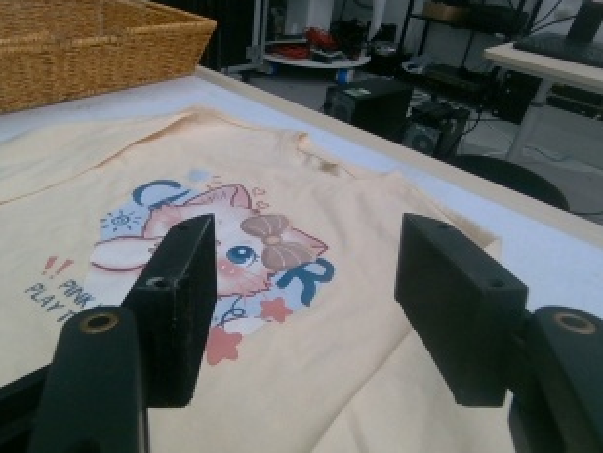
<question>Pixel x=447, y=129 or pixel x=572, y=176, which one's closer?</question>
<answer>Going with pixel x=447, y=129.</answer>
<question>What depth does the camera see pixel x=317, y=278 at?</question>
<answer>32 centimetres or so.</answer>
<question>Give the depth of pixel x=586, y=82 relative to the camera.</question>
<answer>Close to 116 centimetres.</answer>
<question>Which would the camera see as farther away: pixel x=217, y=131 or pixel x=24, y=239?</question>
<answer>Pixel x=217, y=131 sits farther back.</answer>
